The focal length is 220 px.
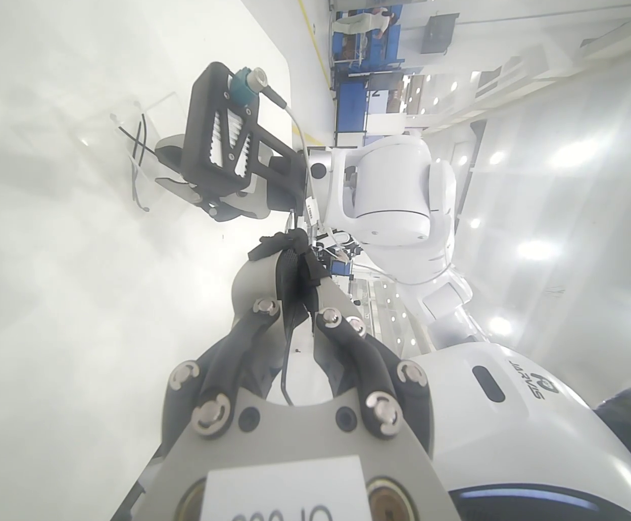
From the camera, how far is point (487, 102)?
4.630 meters

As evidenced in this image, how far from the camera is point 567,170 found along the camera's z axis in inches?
151.15

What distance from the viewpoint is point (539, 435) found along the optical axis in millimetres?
330

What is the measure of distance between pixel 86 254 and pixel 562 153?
5.850 meters

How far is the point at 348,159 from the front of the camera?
0.773 feet

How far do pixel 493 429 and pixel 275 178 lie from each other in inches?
18.27

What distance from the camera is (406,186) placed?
0.706 ft

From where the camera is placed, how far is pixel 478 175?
521.7 cm

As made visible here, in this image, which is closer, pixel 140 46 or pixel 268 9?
pixel 140 46

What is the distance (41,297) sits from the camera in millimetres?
160

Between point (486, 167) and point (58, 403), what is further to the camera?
point (486, 167)

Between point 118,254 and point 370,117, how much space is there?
632.5 cm

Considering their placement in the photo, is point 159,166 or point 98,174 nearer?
point 98,174

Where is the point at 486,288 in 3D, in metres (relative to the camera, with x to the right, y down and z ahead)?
(3.761, 0.611, 5.216)

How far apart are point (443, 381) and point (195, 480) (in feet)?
1.640

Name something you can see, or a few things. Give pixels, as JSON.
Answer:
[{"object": "clear tray", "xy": [159, 106]}, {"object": "black zip tie", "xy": [284, 371]}]

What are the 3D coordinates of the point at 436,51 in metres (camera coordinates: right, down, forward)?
(2.156, -3.761, 4.158)

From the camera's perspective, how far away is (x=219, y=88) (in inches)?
4.96
